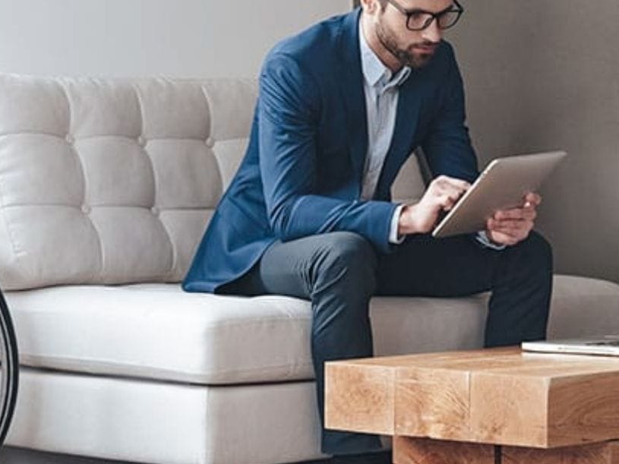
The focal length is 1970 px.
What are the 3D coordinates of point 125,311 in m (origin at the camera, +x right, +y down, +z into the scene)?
(-0.34, 0.15, 3.68)

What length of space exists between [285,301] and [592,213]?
3.52 feet

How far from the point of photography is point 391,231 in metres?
3.66

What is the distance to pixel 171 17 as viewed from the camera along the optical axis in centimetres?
466

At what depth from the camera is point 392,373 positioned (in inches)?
131

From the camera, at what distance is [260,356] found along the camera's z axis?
3570mm

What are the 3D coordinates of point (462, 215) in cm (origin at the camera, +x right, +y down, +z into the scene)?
(28, -3, 357)

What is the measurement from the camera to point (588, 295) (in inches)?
165

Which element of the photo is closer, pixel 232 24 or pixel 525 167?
pixel 525 167

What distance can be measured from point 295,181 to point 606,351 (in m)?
0.72

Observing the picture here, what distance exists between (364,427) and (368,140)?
0.75m

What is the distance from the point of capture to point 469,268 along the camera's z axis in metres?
3.89

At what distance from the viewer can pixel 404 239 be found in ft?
12.4

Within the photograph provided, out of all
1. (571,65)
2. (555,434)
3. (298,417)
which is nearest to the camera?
(555,434)

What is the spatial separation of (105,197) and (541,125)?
3.54 feet

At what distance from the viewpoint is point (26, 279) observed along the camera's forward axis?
13.0 ft

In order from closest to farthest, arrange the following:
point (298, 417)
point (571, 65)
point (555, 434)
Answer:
point (555, 434) < point (298, 417) < point (571, 65)

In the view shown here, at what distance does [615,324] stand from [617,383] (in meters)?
1.07

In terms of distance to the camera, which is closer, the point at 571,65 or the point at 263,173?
the point at 263,173

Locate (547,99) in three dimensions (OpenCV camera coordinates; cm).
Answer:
(55, -31, 457)

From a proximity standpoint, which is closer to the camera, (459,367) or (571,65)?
(459,367)

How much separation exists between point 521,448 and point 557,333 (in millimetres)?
805

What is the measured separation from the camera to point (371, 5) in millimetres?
3836
